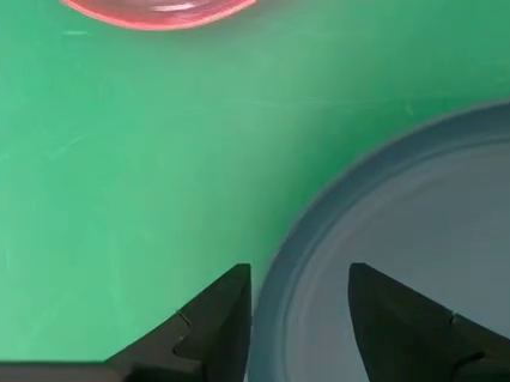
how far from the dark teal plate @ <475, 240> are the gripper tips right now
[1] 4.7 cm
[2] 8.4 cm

[2]

